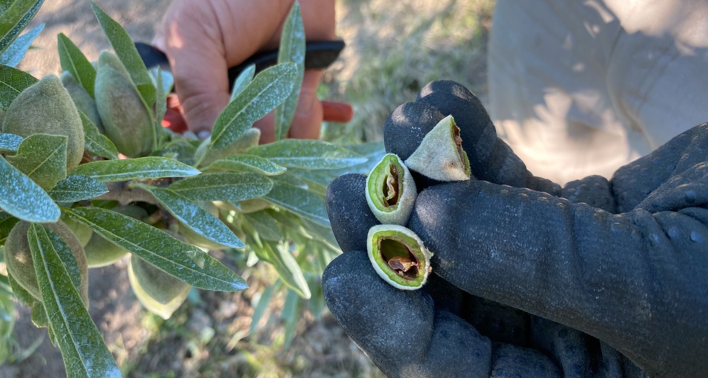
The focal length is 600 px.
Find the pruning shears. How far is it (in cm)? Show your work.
Position in the image: (261, 62)
Edges: (148, 66), (335, 60)
Size in pixels = √((335 − 148)² + (66 − 60)²) = 187 px
Real size ≈ 9.4 cm
Depth = focal length × real size / size in pixels = 600 × 9.4 / 187 = 30.2 cm
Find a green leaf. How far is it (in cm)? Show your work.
Position in the image: (160, 250)
Edges: (62, 208), (245, 288)
Size in pixels = √((245 − 62)² + (288 − 208)²) = 200 px
Real size ≈ 5.8 cm
Depth = focal length × real size / size in pixels = 600 × 5.8 / 200 = 17.4 cm
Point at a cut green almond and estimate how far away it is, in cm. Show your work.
Position in the image: (391, 191)
Edges: (387, 154), (393, 223)
Size in pixels = √((393 − 387)² + (223 − 154)²) = 69 px
Real size ≈ 1.9 cm
Depth = focal length × real size / size in pixels = 600 × 1.9 / 69 = 16.5 cm
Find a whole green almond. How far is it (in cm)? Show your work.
Position in the image: (122, 108)
Edges: (102, 52), (140, 156)
Size in pixels = √((140 − 102)² + (156 − 52)²) = 111 px
Real size ≈ 3.7 cm
Depth = focal length × real size / size in pixels = 600 × 3.7 / 111 = 20.0 cm
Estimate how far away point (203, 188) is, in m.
0.199
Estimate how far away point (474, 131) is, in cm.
18.6
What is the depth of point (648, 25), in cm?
26.6
